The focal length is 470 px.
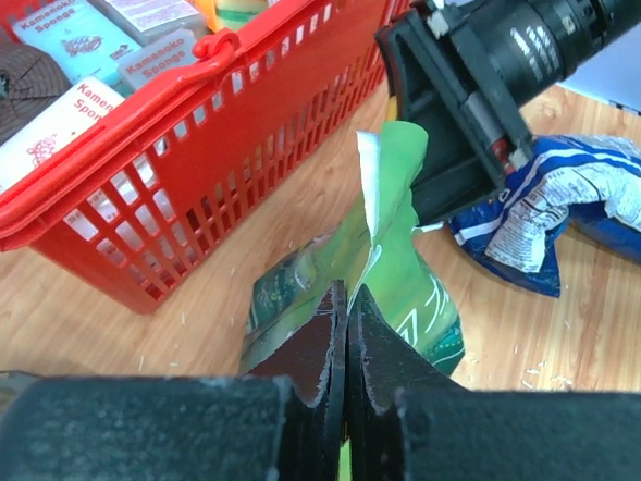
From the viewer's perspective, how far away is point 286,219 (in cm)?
48.3

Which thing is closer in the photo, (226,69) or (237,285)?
(226,69)

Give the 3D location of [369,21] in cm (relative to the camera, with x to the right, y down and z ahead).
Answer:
(4.3, -19.1, 40.5)

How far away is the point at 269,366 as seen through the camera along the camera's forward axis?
8.5cm

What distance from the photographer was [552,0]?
214 mm

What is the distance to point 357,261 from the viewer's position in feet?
0.46

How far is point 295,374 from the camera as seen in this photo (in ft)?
0.26

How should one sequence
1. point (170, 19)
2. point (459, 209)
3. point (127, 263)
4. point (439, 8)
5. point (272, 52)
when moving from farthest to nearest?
point (170, 19) → point (127, 263) → point (272, 52) → point (459, 209) → point (439, 8)

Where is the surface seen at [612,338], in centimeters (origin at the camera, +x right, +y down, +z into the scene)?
(28.1, 9.5, 43.3)

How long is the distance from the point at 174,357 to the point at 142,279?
8.5cm

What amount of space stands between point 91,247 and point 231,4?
29.4cm

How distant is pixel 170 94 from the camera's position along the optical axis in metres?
0.24

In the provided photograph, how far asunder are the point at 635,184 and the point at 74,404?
0.48 meters

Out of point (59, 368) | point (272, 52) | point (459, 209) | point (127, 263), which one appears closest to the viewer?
point (459, 209)

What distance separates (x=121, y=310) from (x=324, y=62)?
0.28 metres

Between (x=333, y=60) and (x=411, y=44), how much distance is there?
19.5 centimetres

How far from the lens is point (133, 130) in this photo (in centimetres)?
23.3

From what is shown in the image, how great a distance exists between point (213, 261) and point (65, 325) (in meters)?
0.14

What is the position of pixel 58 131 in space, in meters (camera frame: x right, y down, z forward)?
(-0.187, -0.078, 0.347)

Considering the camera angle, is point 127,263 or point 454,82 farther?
point 127,263

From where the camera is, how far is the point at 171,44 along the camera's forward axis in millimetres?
402

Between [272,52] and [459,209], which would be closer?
[459,209]

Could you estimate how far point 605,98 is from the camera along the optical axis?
2.105ft
